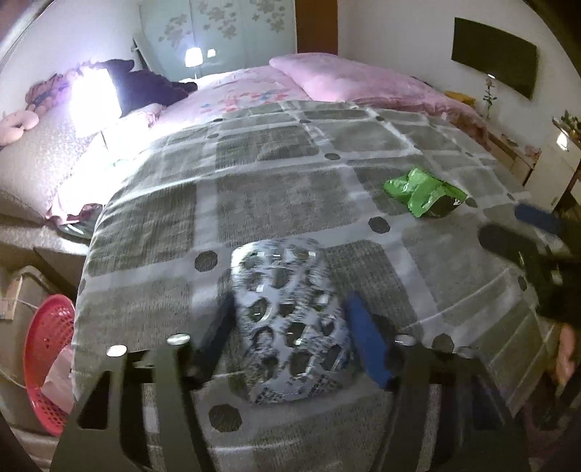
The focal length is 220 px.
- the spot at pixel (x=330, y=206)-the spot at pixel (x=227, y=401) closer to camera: the spot at pixel (x=227, y=401)
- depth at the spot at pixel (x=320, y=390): 9.0 cm
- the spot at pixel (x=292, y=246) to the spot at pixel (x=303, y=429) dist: 10.2 cm
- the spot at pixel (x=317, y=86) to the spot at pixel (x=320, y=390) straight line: 86.8 cm
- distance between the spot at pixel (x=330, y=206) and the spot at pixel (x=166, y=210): 14.1 cm
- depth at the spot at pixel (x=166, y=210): 17.4 cm
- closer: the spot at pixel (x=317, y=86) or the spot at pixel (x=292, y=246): the spot at pixel (x=292, y=246)
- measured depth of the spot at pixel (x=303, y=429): 8.1 cm
